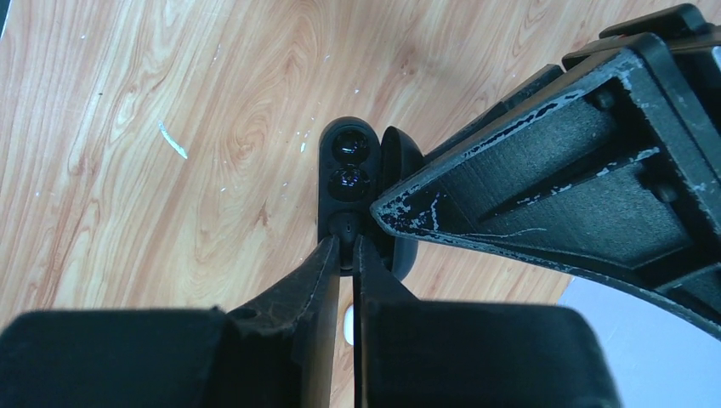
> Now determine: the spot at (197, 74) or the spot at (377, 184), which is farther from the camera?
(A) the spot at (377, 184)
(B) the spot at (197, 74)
B
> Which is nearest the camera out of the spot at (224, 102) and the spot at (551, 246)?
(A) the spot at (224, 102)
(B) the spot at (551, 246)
B
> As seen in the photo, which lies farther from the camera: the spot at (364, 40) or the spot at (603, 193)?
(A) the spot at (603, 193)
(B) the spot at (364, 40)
B
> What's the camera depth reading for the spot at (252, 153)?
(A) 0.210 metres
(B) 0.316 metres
B
